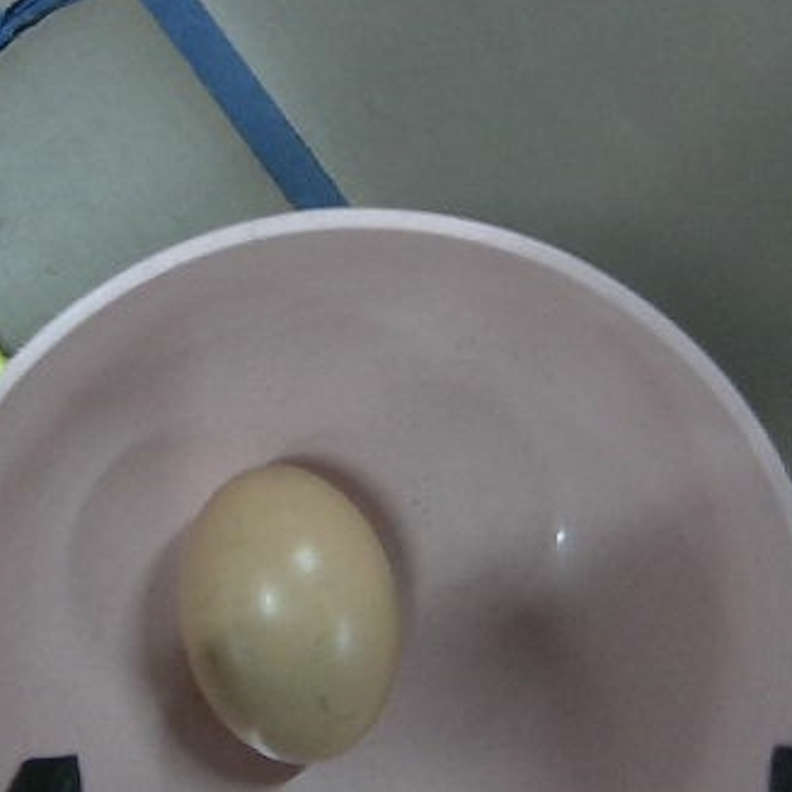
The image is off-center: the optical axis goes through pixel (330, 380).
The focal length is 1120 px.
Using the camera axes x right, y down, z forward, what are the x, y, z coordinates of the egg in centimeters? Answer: (-0.8, 4.3, 20.9)
